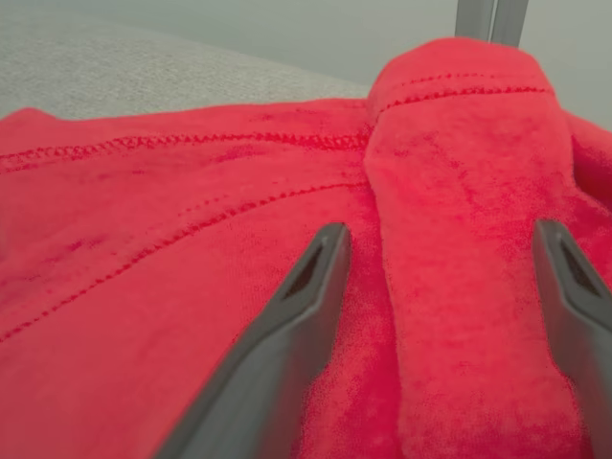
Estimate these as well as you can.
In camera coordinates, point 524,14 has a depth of 0.430 meters.
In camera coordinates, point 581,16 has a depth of 0.400 meters.
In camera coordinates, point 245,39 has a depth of 0.627 meters.
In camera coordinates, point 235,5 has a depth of 0.597 meters.
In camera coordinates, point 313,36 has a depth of 0.571 meters.
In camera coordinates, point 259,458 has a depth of 0.070 meters.
